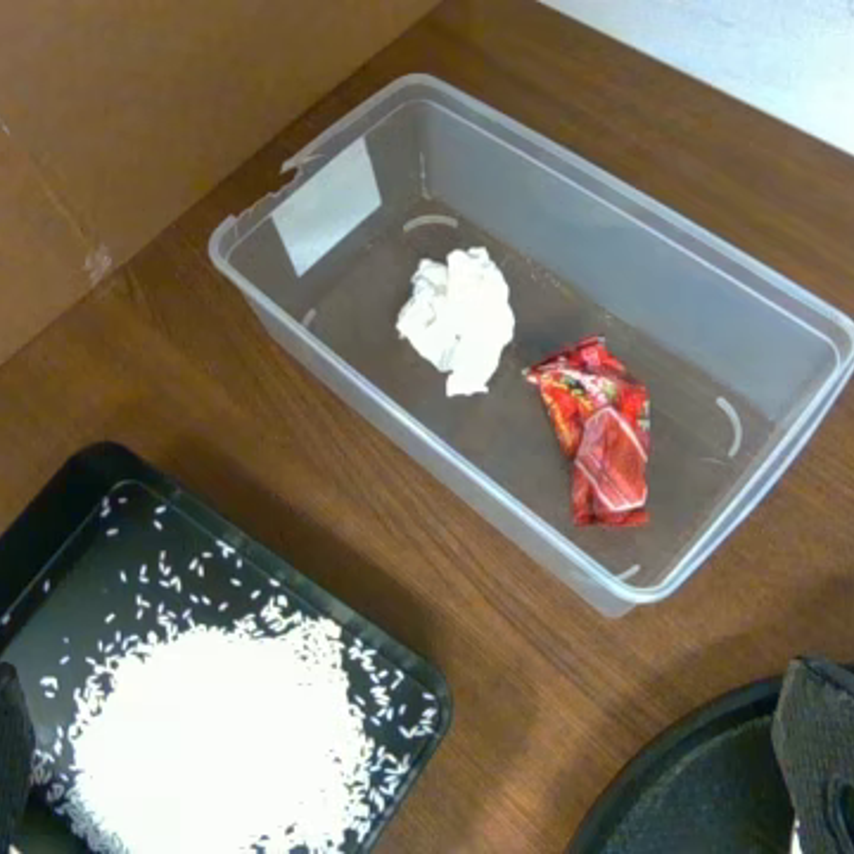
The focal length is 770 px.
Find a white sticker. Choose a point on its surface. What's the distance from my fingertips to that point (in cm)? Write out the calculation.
Where the fingertips would meet: at (405, 701), depth ≈ 9.5 cm
White sticker: at (338, 200), depth ≈ 50.2 cm
Ahead = object depth − fingertip depth = 50.2 − 9.5 = 40.7 cm
Right of the fingertips ≈ -4.8 cm
Down from the fingertips ≈ -18.3 cm
Straight-line distance = √(ahead² + right² + down²) = √(40.7² + (-4.8)² + (-18.3)²) = 44.9 cm
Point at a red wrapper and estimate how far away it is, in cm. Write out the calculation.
Position in the image: (594, 399)
Edge pixels: (573, 346), (634, 526)
Size in pixels = √((634 − 573)² + (526 − 346)²) = 190 px
Real size ≈ 11.3 cm
Distance from the camera = focal length × real size / size in pixels = 770 × 11.3 / 190 = 45.8 cm
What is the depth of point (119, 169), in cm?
51.8
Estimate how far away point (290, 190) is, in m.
0.47
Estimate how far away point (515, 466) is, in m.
0.47
